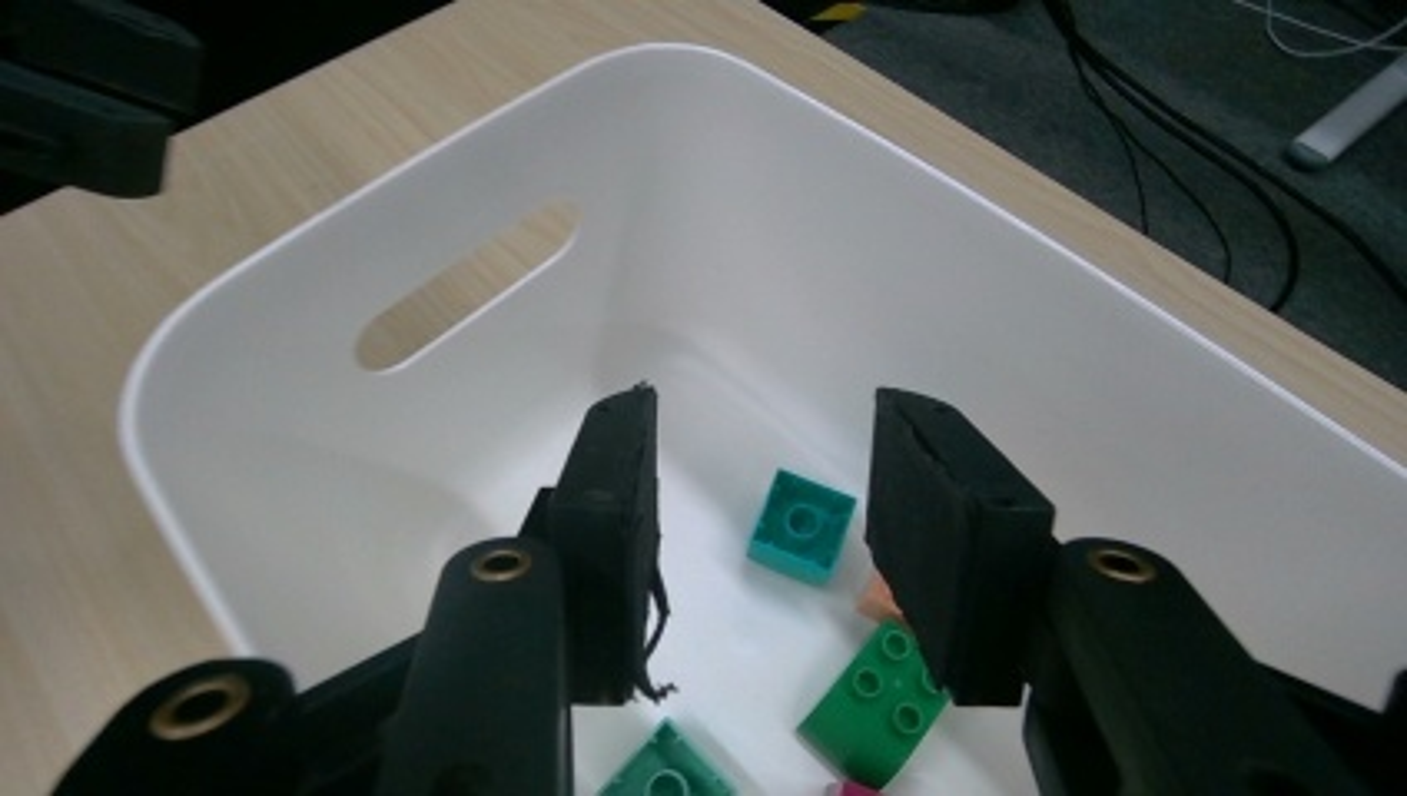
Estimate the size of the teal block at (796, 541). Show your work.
Real span ≈ 3.5 cm
Edges: (784, 573), (818, 487)
Span in the image = sqrt((818 - 784)^2 + (573 - 487)^2) = 92 px
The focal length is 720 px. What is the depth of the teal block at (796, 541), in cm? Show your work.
Depth = focal length * real span / span in the image = 720 * 3.5 / 92 = 27.4 cm
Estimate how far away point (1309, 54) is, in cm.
153.4
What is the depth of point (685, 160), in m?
0.240
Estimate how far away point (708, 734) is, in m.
0.250
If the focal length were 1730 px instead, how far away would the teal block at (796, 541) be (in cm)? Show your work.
Depth = focal length * real span / span in the image = 1730 * 3.5 / 92 = 65.8 cm
